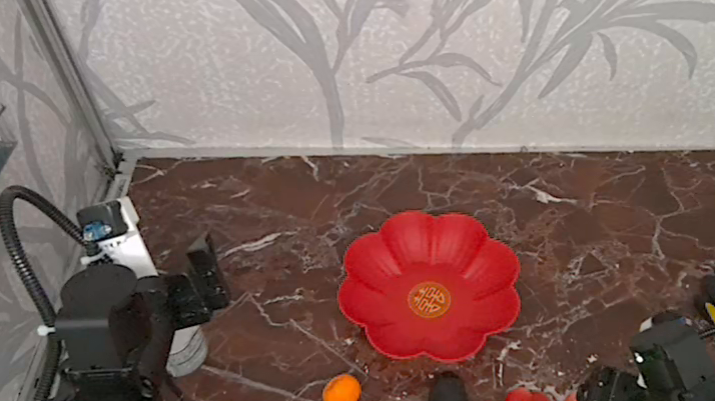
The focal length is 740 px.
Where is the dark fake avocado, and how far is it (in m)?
(448, 394), 0.926 m
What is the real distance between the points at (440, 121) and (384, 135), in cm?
9.9
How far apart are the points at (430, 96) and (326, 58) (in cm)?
17.7
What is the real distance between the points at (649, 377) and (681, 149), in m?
0.653
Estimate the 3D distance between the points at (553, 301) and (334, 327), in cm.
31.3
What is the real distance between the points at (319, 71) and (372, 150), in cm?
17.7
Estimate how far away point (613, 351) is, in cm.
101.0
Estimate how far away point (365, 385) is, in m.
0.968
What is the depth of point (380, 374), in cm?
98.0
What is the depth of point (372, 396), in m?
0.963
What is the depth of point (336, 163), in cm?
122.8
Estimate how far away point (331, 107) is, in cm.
121.3
